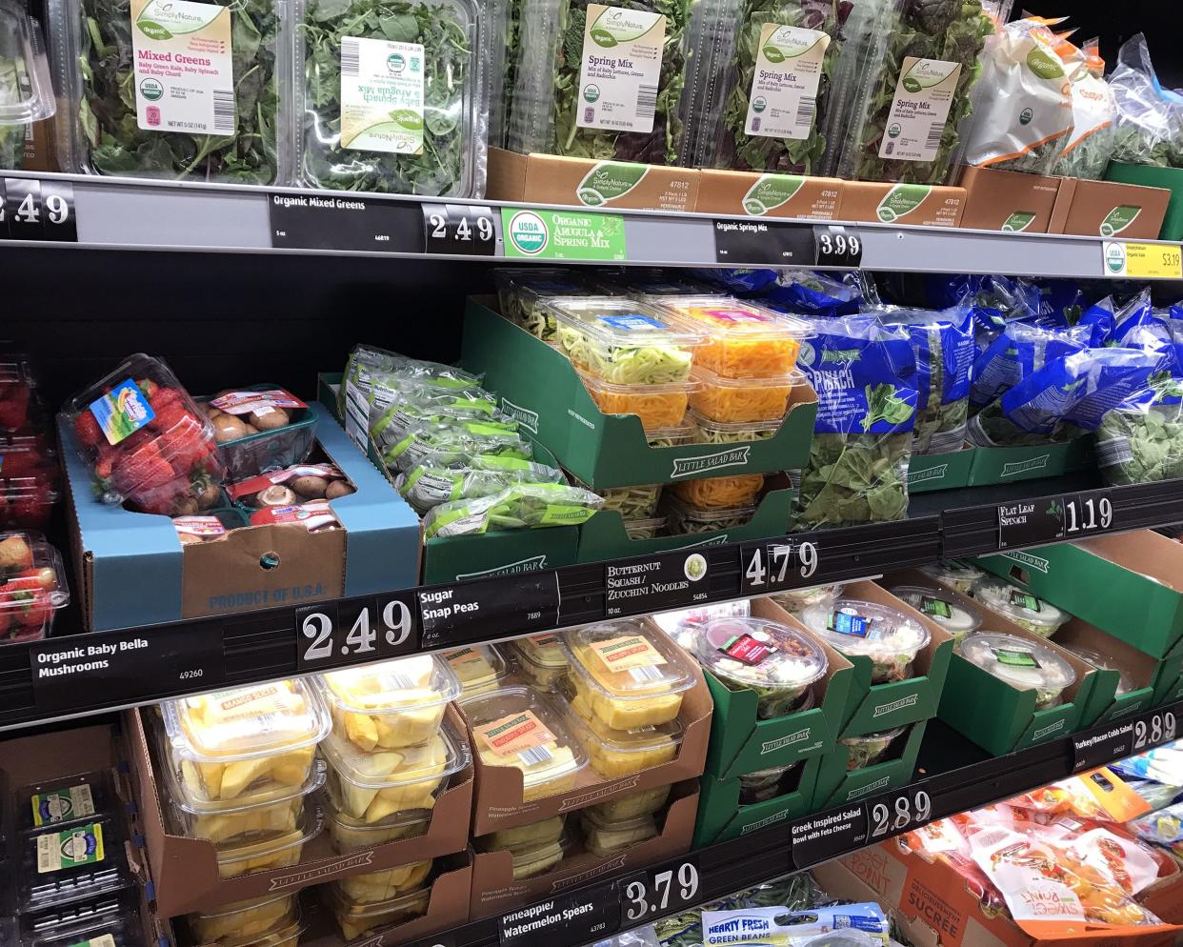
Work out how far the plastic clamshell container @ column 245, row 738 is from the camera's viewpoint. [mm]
Roughly 1329 mm
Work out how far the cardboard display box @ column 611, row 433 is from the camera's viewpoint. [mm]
Roughly 1377 mm
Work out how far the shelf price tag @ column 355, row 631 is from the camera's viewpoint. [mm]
Roughly 1262 mm
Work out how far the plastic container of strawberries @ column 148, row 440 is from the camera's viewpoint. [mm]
Roughly 1329 mm
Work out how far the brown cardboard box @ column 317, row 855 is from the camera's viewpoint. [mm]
Roughly 1368 mm
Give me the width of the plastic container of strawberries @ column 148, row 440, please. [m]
Roughly 0.114 m
